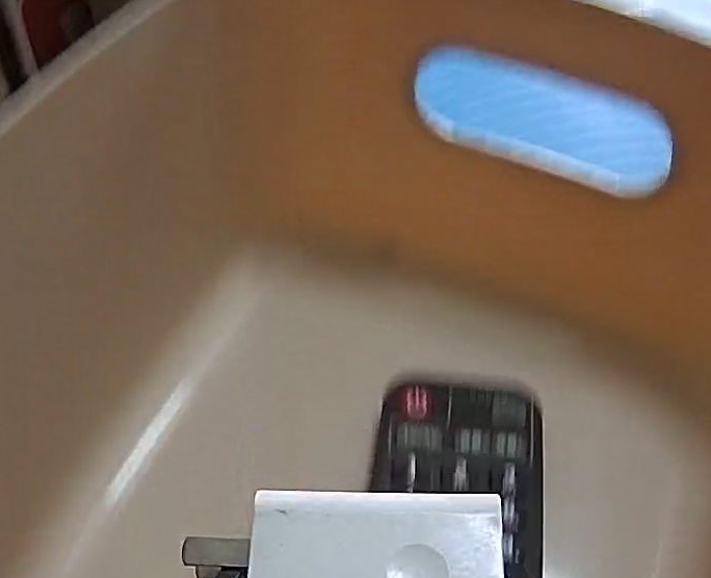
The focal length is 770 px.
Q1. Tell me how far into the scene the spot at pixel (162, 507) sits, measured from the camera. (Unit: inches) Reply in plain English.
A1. Relative to the camera, the spot at pixel (162, 507) sits at a depth of 8.8 inches.

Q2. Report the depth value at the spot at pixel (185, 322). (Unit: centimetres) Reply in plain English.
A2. Along the camera's viewing axis, the spot at pixel (185, 322) is 25.6 centimetres out.

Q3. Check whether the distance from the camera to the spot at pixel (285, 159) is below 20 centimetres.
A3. No

